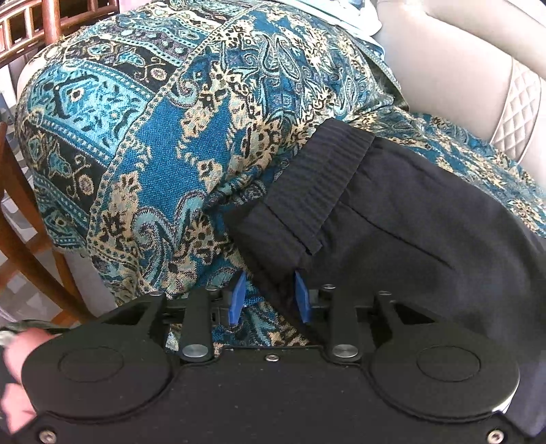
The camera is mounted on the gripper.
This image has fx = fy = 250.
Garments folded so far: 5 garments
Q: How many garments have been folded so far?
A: 5 garments
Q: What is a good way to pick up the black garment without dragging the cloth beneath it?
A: Pinch a raised fold and lift straight up
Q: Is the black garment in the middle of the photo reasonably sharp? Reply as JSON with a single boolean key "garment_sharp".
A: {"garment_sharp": true}
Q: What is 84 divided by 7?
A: 12
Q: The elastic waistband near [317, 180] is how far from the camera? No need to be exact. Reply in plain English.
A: It's roughly 190mm from the lens.
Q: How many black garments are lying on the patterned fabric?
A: one
